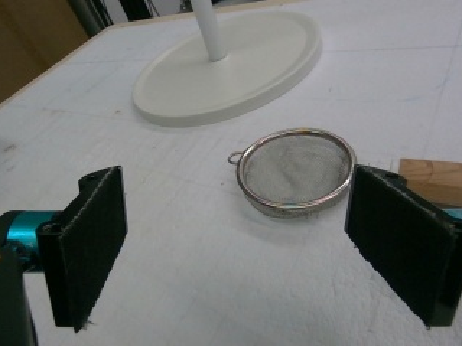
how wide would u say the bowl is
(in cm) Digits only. 7.0
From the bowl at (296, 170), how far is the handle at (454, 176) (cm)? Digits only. 8.0
